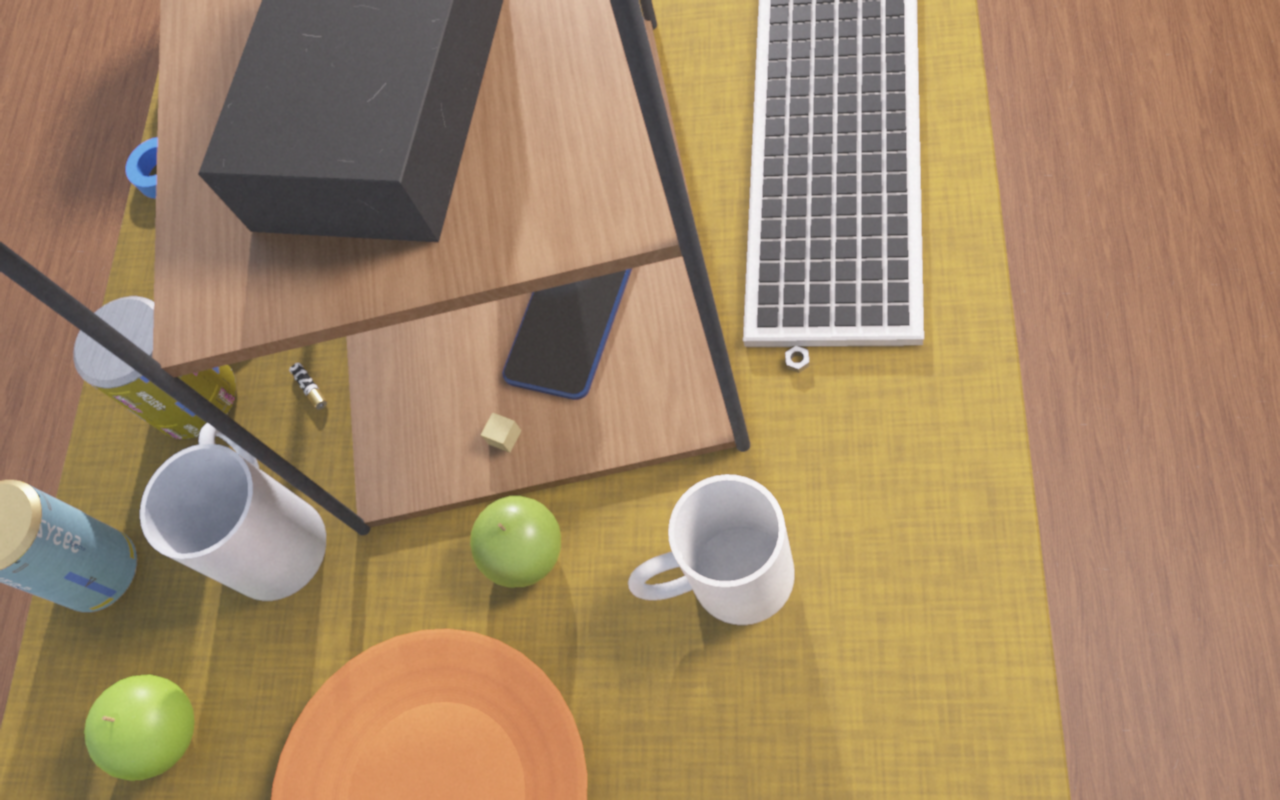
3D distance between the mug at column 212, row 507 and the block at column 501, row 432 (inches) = 8.6
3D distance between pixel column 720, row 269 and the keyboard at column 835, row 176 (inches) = 4.5
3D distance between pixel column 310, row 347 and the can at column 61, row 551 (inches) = 9.5
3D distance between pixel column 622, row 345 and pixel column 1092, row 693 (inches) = 42.2
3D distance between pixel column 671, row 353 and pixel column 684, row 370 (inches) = 0.7
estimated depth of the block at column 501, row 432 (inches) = 33.0
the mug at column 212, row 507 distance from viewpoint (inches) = 33.1
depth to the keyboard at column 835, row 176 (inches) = 35.2
